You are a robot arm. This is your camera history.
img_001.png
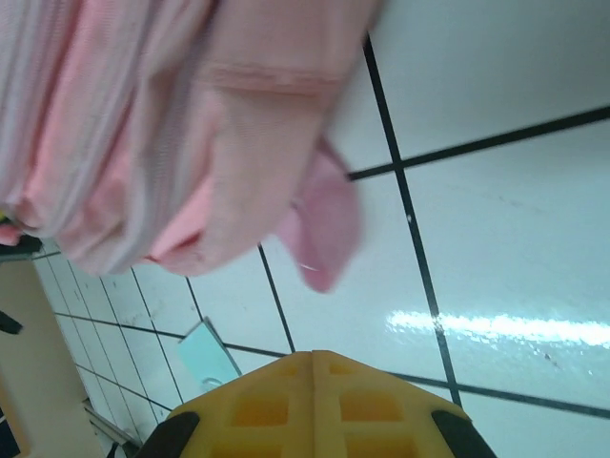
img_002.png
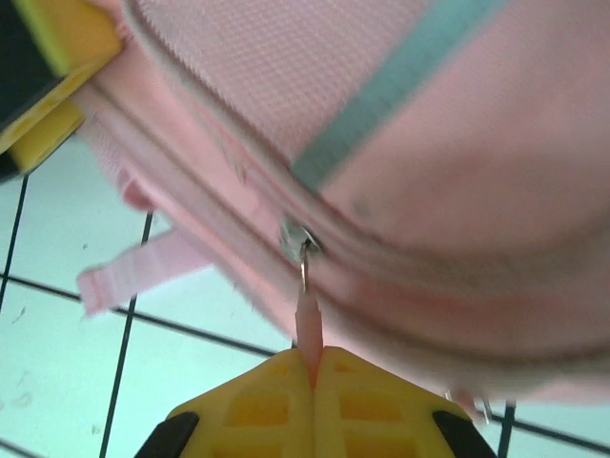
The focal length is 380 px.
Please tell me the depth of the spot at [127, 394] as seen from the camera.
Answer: The photo places the spot at [127, 394] at a depth of 212mm.
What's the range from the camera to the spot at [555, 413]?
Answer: The distance from the camera to the spot at [555, 413] comes out to 157mm.
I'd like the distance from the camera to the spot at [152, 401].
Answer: Measured from the camera, the spot at [152, 401] is 207mm away.
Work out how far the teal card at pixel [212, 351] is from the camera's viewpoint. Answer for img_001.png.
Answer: The distance from the camera to the teal card at pixel [212, 351] comes out to 302mm.
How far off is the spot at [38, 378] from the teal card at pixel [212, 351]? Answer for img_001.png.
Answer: The teal card at pixel [212, 351] and the spot at [38, 378] sit about 585mm from each other.
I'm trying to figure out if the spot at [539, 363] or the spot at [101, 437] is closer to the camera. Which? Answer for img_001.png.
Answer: Between the spot at [539, 363] and the spot at [101, 437], the lens is nearest to the spot at [539, 363].
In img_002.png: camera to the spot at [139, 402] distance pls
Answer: The camera sees the spot at [139, 402] at a depth of 210mm.
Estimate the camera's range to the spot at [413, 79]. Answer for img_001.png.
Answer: Looking through the camera, the spot at [413, 79] is about 136mm away.
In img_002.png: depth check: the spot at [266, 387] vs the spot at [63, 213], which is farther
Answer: Of the spot at [266, 387] and the spot at [63, 213], the more distant from the viewpoint is the spot at [63, 213].
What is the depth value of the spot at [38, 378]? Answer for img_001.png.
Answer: Relative to the camera, the spot at [38, 378] sits at a depth of 681mm.
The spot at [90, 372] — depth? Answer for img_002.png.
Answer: Looking through the camera, the spot at [90, 372] is about 220mm away.
